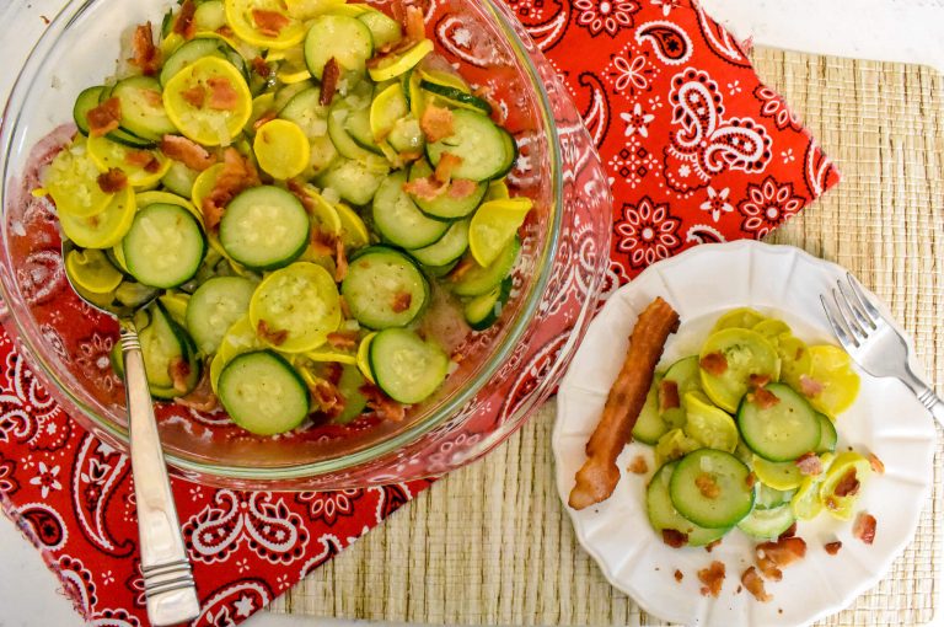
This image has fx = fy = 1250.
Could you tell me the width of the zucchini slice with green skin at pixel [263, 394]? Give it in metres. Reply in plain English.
It's about 0.044 m across.

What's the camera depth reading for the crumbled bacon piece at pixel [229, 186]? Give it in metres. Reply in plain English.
Depth: 0.594 m.

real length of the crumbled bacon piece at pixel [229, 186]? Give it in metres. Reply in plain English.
I'd guess 0.037 m.

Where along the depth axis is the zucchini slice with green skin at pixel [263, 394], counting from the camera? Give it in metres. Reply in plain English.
Roughly 0.579 m.

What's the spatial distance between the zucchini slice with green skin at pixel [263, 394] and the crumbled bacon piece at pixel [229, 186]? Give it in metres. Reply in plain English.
Roughly 0.101 m.

